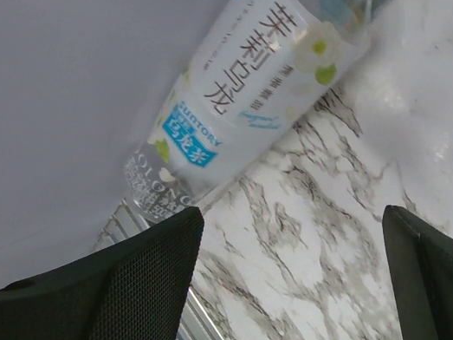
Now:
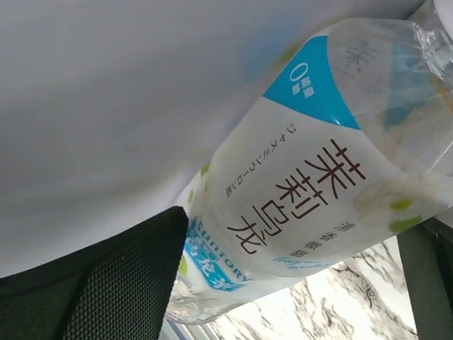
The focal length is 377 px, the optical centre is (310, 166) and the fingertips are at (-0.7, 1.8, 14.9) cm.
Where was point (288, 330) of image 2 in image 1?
[248, 248]
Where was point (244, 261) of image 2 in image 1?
[217, 124]
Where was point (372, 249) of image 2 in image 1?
[311, 143]
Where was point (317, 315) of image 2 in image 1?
[272, 222]
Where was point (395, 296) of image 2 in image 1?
[330, 182]
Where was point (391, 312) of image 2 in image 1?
[328, 199]
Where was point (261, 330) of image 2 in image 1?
[224, 257]
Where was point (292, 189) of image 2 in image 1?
[251, 46]
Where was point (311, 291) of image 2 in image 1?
[266, 200]
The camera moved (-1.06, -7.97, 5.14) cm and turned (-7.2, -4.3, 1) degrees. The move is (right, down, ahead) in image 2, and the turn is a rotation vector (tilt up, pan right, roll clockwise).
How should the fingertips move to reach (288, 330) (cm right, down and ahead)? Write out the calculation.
Match in image 1: (248, 248)
Lens distortion: small
Without the rotation = (248, 248) rotated by (7.2, 4.3, -1) degrees = (279, 200)
Disparity in y = 200 - 330 = -130 px
Pixels from centre = 200 - 166 = 34 px
Depth = (focal length * move down - pixels from centre * move ahead) / disparity = (377 * (-7.97) - 34 * 5.14) / (-130) = (-3004.69 - 174.76) / (-130) = -3179.45 / (-130) = 24.5 cm
Right of the camera = (x - centre x) * depth / focal length = (288 - 310) * 24.5 / 377 = -1.4 cm
Down from the camera = (y - centre y) * depth / focal length = (330 - 166) * 24.5 / 377 = 10.7 cm
From the fingertips = (right, down, depth) - fingertips = (-1.4, 10.7, 24.5) - (-0.7, 1.8, 14.9) = (-0.7, 8.9, 9.6) cm
Would the fingertips close on that exact spot? no
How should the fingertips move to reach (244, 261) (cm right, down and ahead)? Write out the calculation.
Match in image 1: (217, 124)
Lens distortion: small
Without the rotation = (217, 124) rotated by (7.2, 4.3, -1) degrees = (244, 78)
Disparity in y = 78 - 261 = -183 px
Pixels from centre = 78 - 166 = -88 px
Depth = (focal length * move down - pixels from centre * move ahead) / disparity = (377 * (-7.97) - (-88) * 5.14) / (-183) = (-3004.69 - (-452.32)) / (-183) = -2552.37 / (-183) = 13.9 cm
Right of the camera = (x - centre x) * depth / focal length = (244 - 310) * 13.9 / 377 = -2.4 cm
Down from the camera = (y - centre y) * depth / focal length = (261 - 166) * 13.9 / 377 = 3.5 cm
From the fingertips = (right, down, depth) - fingertips = (-2.4, 3.5, 13.9) - (-0.7, 1.8, 14.9) = (-1.7, 1.7, -1.0) cm
Would the fingertips close on that exact spot? yes
